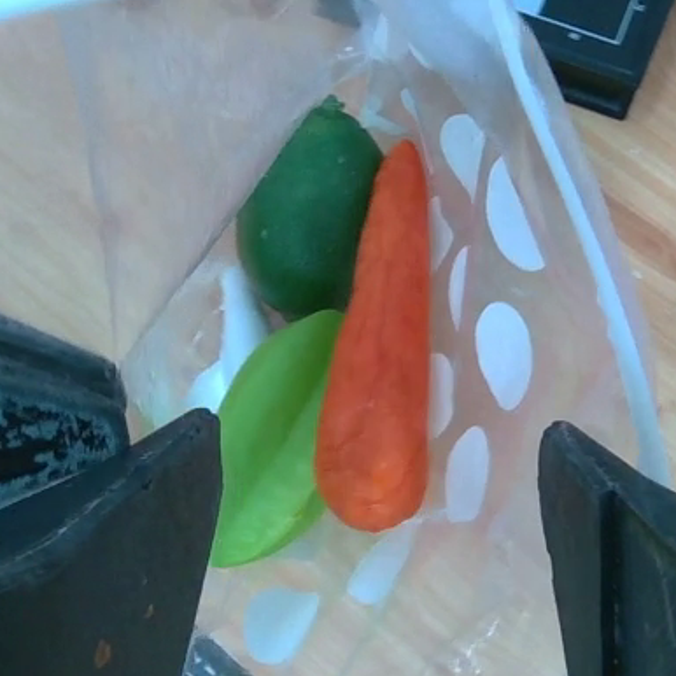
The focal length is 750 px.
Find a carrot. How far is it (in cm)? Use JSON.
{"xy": [370, 461], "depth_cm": 23.9}
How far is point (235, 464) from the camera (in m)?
0.270
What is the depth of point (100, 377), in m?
0.116
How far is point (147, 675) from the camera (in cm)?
10.9
